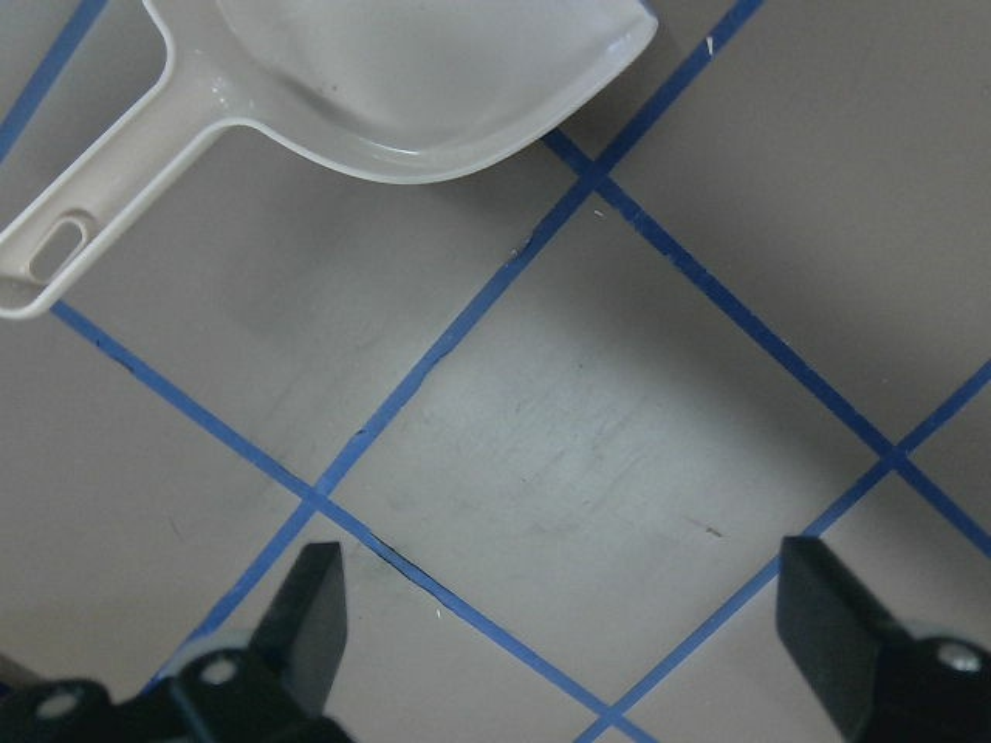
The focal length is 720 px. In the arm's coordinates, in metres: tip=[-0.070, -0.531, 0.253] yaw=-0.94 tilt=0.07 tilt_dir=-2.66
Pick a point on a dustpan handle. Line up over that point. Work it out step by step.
Dustpan handle: at (56, 239)
Spot straight below the gripper: (543, 320)
Gap right in the picture ≈ -0.221 m
Gap up in the picture ≈ 0.053 m
Picture right, in the arm's axes = (cos(yaw), sin(yaw)) = (cos(-0.94), sin(-0.94)) = (0.590, -0.808)
Picture up, in the arm's axes = (-sin(yaw), cos(yaw)) = (0.808, 0.590)
Move = gap right × picture right + gap up × picture up = -0.221 × (0.590, -0.808) + 0.053 × (0.808, 0.590) = (-0.088, 0.210) m
New position = tip + move = (-0.070, -0.531) + (-0.088, 0.210) = (-0.158, -0.321) m
Length of the move = √((-0.088)² + 0.210²) = 0.228 m
Lined up before moving (within 0.02 m)? 0.228 ≥ 0.02, so no
